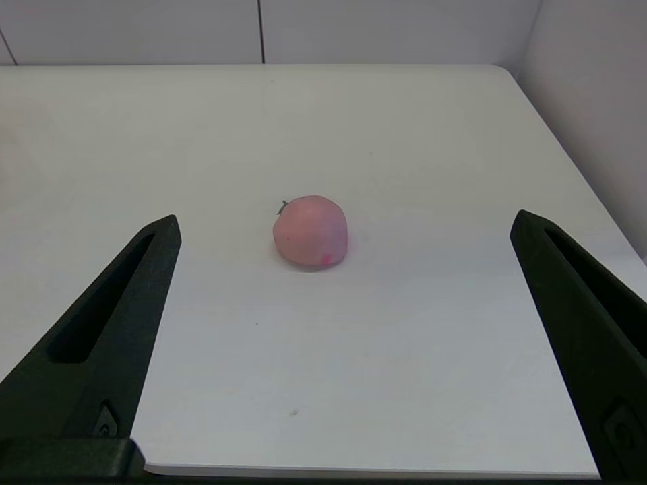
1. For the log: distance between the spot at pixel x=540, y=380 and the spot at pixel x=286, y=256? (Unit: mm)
Somewhere around 194 millimetres.
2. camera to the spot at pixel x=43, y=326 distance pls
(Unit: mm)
Its depth is about 302 millimetres.
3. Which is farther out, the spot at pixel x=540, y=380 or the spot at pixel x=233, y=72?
My answer is the spot at pixel x=233, y=72.
